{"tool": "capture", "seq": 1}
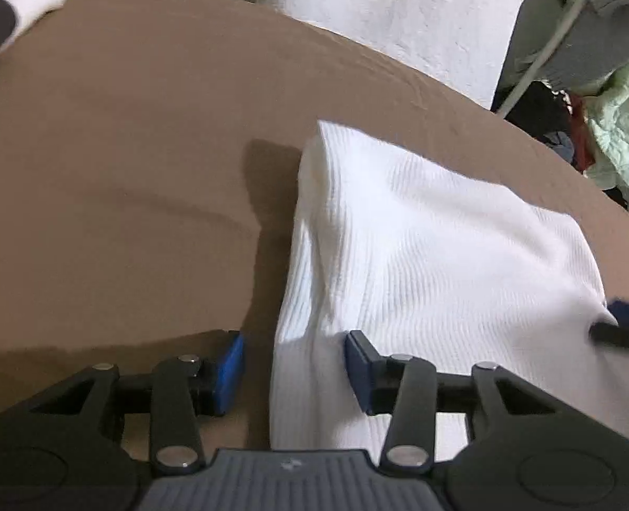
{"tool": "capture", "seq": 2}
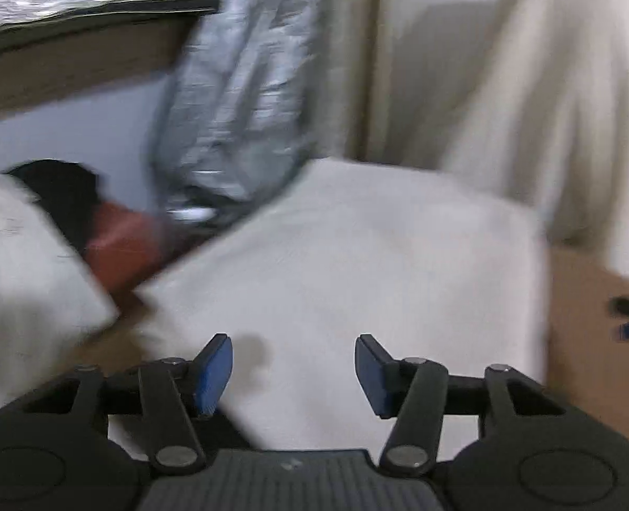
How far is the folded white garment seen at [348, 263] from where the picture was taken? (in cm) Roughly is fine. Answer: 28 cm.
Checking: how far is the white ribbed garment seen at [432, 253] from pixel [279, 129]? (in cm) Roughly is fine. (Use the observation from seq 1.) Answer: 13 cm.
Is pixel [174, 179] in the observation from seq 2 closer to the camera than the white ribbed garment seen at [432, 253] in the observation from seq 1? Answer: No.
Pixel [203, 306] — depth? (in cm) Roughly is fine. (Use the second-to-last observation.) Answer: 16 cm.
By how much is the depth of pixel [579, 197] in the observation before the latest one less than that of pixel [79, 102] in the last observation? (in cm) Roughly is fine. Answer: 12 cm.
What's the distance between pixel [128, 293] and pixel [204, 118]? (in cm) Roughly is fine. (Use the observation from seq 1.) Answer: 13 cm.
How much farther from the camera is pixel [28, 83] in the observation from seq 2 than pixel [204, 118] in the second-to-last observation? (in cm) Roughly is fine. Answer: 24 cm.
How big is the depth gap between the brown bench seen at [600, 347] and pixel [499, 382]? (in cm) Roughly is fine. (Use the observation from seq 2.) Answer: 35 cm.
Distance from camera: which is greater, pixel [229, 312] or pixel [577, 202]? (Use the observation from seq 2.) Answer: Pixel [577, 202].
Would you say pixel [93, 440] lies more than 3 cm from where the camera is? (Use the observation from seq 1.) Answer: Yes.
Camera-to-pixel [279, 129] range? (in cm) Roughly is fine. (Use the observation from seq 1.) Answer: 25 cm.
